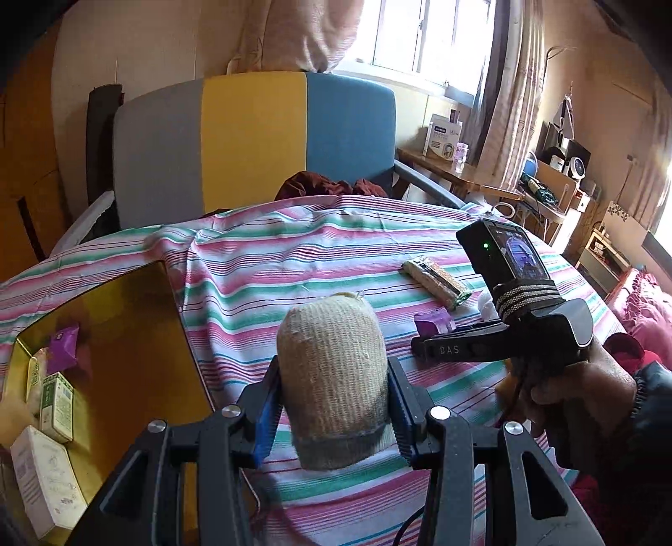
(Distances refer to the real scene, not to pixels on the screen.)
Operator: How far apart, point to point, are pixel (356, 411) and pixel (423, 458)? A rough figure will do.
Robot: 3 cm
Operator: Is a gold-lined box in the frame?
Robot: yes
